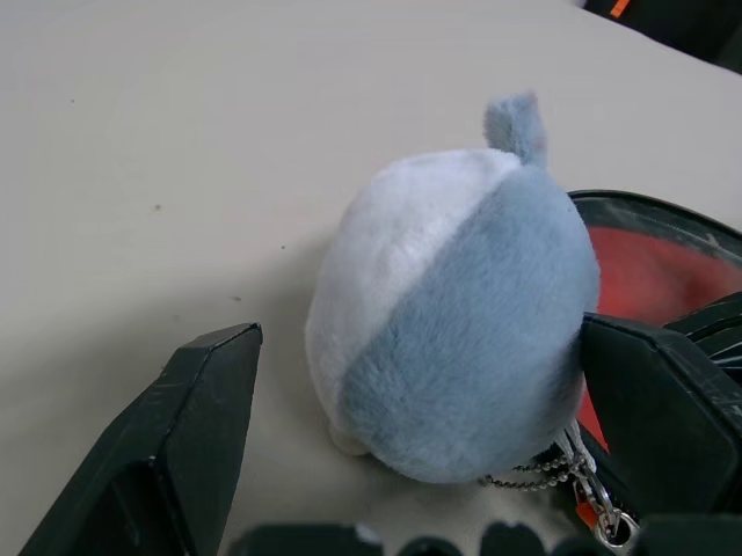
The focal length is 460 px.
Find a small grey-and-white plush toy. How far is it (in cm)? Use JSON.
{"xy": [452, 336], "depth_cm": 8.1}
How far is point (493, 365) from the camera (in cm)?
8.4
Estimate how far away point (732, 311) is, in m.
0.13
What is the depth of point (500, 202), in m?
0.09
